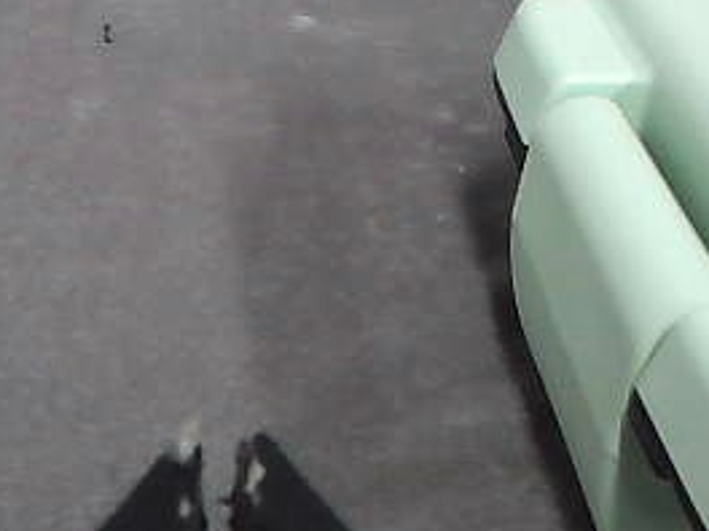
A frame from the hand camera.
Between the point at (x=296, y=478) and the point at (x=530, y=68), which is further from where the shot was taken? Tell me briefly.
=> Farther: the point at (x=530, y=68)
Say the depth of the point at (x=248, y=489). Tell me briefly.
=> 11.0 centimeters or so.
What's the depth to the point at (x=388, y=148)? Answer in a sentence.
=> I'd say 39.4 centimeters.
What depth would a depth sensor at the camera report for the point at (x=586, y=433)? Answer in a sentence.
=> It's 25.5 centimeters away.
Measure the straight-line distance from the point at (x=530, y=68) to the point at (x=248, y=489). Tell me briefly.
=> Around 20.1 centimeters.
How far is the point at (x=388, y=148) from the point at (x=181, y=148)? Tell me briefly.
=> About 6.7 centimeters apart.
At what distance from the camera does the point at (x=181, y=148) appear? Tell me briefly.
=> Maybe 38.4 centimeters.
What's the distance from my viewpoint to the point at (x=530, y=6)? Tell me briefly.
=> 30.6 centimeters, roughly.
